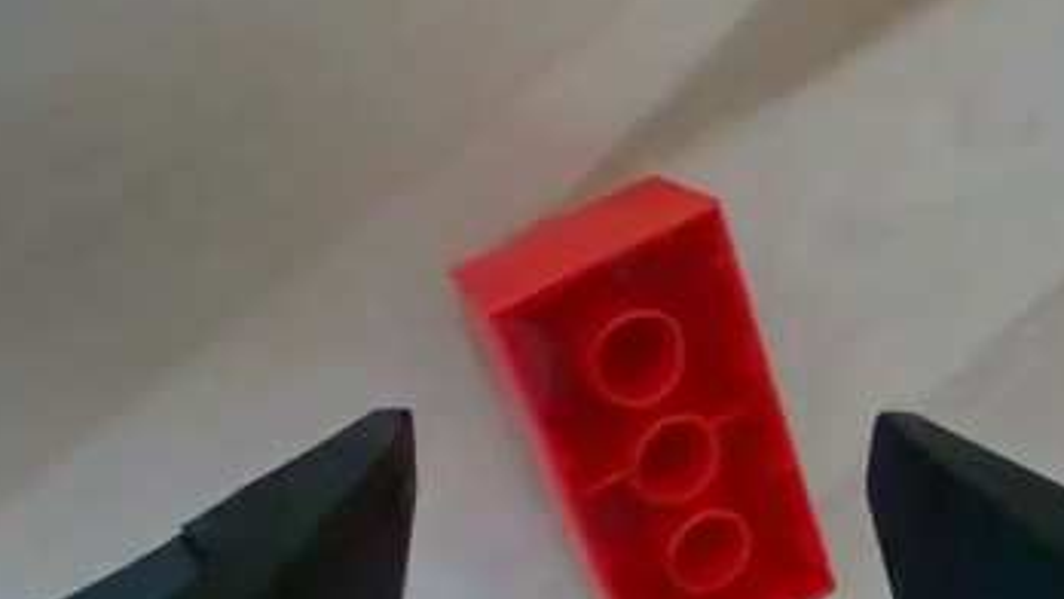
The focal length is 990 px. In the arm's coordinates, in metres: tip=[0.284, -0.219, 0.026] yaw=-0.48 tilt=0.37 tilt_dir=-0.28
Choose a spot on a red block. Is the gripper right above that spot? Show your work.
Red block: pixel (606, 297)
Spot straight below the gripper: (588, 394)
Gap right in the image ≈ 0.002 m
Gap up in the image ≈ 0.013 m
Image right, in the arm's axes = (cos(yaw), sin(yaw)) = (cos(-0.48), sin(-0.48)) = (0.887, -0.462)
Image up, in the arm's axes = (-sin(yaw), cos(yaw)) = (0.462, 0.887)
Move = gap right × image right + gap up × image up = 0.002 × (0.887, -0.462) + 0.013 × (0.462, 0.887) = (0.008, 0.011) m
Target = tip + move = (0.284, -0.219) + (0.008, 0.011) = (0.292, -0.208) m
Length of the move = √(0.008² + 0.011²) = 0.014 m
Lined up (within 0.02 m)? 0.014 < 0.02, so yes
